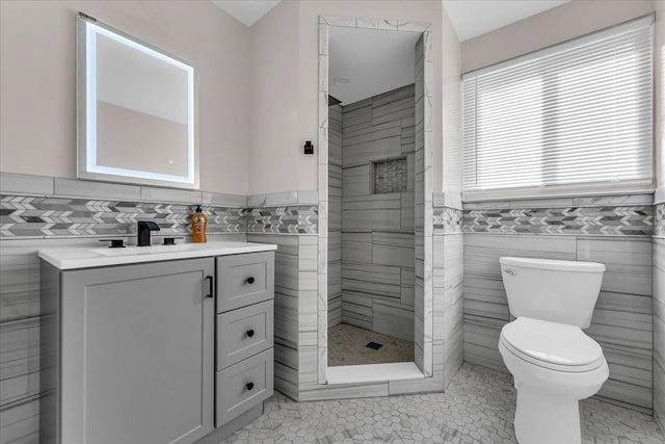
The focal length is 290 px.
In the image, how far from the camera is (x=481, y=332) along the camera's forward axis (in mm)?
2121

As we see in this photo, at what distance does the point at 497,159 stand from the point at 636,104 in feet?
2.43

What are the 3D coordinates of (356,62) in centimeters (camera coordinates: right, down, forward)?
(18, -118, 212)

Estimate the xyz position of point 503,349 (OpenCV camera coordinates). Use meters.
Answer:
(0.84, 0.63, 1.41)

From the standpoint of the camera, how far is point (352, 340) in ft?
8.16

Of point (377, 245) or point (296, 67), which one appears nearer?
point (296, 67)

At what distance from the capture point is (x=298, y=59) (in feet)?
5.73

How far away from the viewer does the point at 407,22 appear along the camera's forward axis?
177 cm

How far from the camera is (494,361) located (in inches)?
81.4

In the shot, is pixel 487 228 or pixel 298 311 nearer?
pixel 298 311

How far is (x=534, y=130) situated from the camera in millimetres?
1946

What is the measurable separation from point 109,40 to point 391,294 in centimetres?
255

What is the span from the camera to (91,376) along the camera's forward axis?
0.97 metres

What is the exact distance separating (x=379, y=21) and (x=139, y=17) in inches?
53.0

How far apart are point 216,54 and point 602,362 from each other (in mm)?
2661

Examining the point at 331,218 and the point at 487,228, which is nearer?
the point at 487,228

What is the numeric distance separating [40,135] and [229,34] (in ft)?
4.26

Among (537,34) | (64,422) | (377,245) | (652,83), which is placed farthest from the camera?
(377,245)

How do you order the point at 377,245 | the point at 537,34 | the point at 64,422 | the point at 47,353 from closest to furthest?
the point at 64,422 < the point at 47,353 < the point at 537,34 < the point at 377,245

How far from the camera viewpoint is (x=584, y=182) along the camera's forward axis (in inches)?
70.0

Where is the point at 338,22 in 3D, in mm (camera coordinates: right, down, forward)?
(35, -1204, 1721)

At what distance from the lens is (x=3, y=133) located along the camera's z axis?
1.14 m

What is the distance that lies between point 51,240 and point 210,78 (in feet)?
4.14
